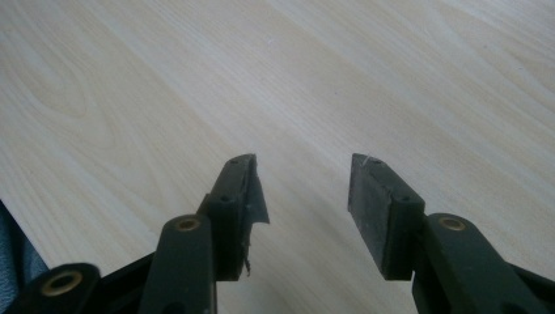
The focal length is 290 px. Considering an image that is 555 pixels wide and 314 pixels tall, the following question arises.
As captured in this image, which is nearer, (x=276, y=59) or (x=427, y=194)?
(x=427, y=194)

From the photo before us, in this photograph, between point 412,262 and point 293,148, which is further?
point 293,148

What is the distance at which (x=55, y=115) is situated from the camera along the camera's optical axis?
172 millimetres

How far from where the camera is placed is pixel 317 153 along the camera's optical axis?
154 mm

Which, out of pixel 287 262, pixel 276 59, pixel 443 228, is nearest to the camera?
pixel 443 228

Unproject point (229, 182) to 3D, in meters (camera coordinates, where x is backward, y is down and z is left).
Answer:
(-0.082, 0.007, 0.014)

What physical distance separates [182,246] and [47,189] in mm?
148

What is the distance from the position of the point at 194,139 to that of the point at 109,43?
0.09m

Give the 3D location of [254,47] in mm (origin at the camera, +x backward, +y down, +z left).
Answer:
(-173, -66, 14)

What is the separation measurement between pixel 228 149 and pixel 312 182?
1.94 inches

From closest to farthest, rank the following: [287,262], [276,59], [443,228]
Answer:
1. [443,228]
2. [287,262]
3. [276,59]

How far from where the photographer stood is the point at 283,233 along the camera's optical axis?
14.5 cm

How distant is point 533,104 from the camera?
15.2 centimetres

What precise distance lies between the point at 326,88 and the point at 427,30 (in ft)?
0.23

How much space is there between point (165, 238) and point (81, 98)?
0.15 metres

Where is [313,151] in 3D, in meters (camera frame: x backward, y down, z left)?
(-0.155, -0.003, -0.020)

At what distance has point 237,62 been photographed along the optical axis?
171mm

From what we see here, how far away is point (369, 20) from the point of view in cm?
17.1

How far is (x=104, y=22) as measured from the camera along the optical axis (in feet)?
0.61

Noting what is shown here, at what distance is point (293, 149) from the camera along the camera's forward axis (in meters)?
0.16

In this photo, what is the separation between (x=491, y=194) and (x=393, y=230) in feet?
0.34

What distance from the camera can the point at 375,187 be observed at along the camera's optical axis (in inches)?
3.23
